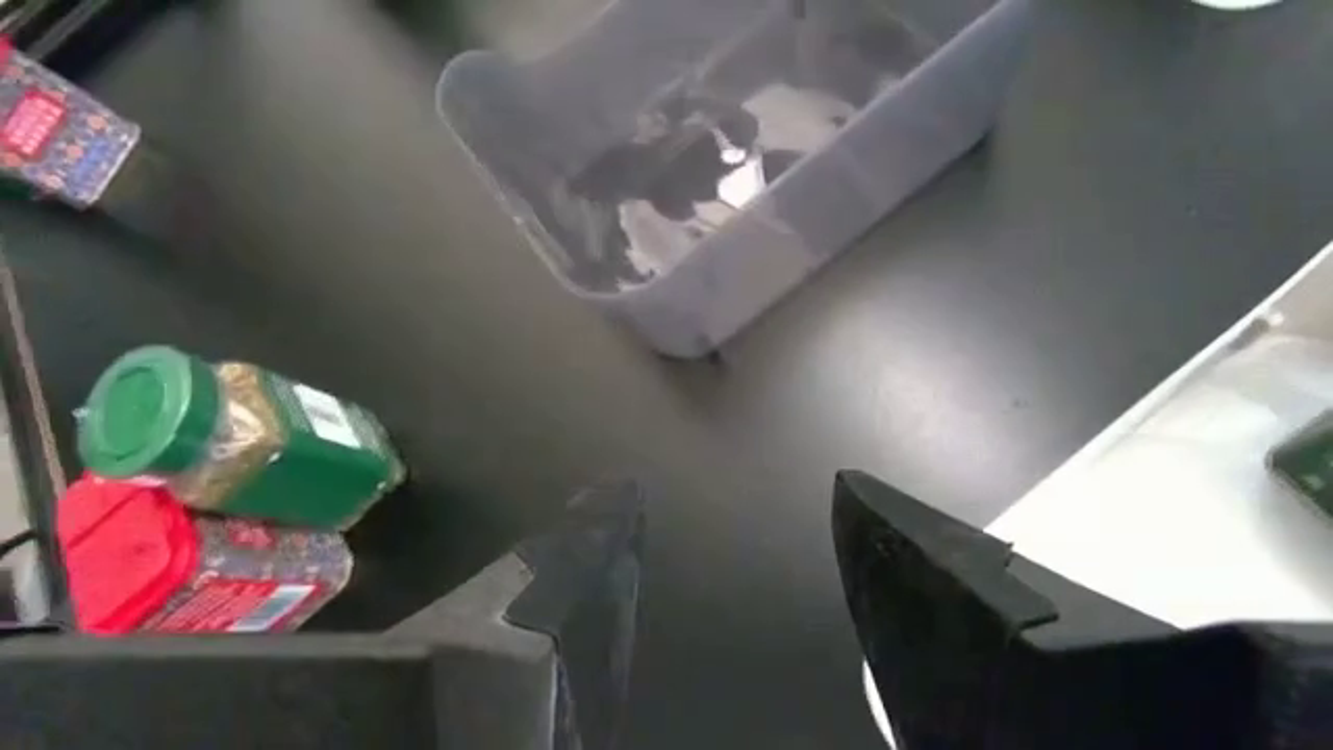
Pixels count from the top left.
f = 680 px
Would the green lid go between two walls 9.4 cm apart? Yes or no? Yes
Width across the green-lidded spice jar at 261,448, please. (in centimetres) 5.2 cm
What's the camera depth reading for the green lid (centimetres)? 21.1 cm
How far is the green-lidded spice jar at 261,448 from where the picture was taken (centimetres)? 23.1 cm
